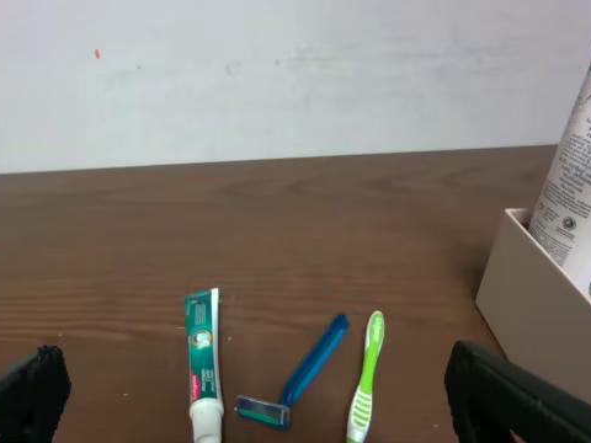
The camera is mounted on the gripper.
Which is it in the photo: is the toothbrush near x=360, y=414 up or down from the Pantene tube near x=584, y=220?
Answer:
Down
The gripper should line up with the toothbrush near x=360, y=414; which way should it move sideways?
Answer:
Right
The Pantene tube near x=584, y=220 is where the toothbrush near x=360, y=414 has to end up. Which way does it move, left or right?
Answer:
Right
